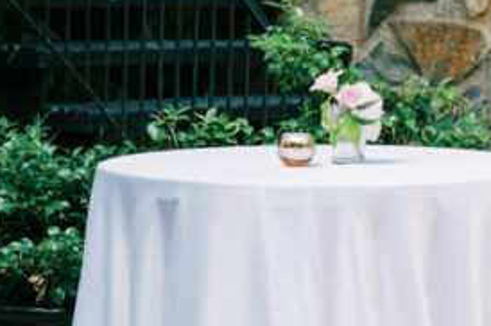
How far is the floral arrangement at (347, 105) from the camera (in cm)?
415.6
